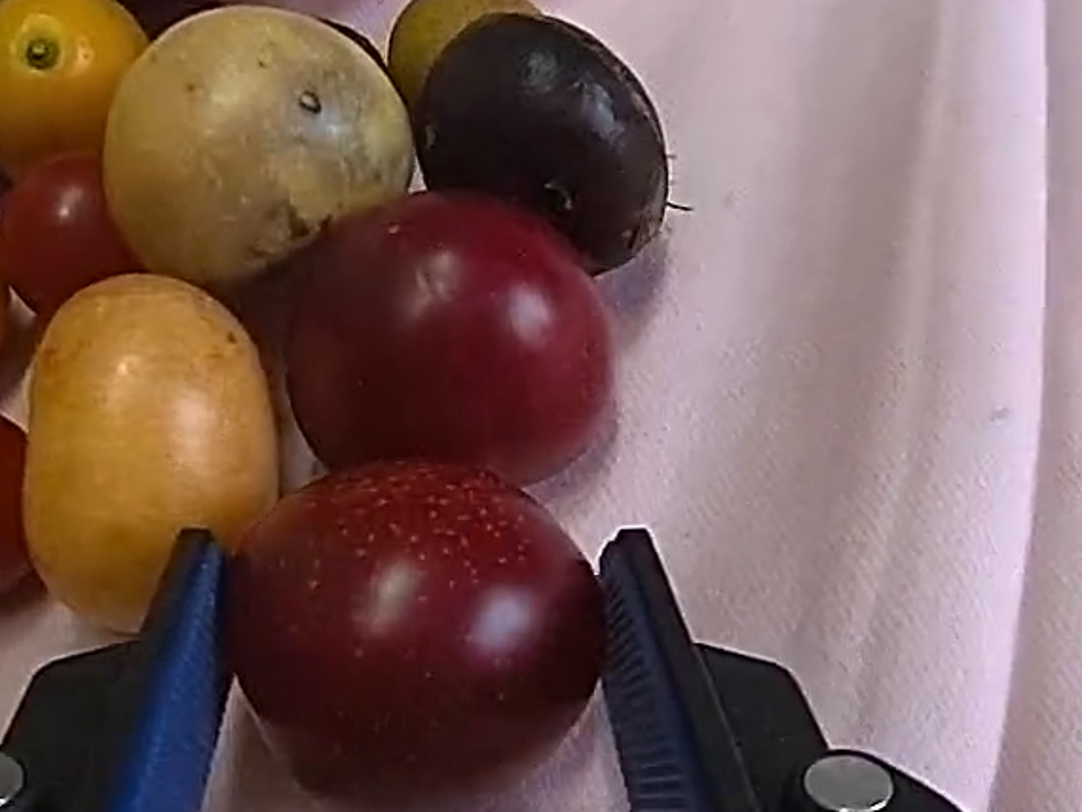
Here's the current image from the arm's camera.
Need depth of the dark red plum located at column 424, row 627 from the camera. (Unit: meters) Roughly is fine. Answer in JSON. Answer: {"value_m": 0.10}
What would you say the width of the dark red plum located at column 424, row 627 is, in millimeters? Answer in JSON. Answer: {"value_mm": 36}
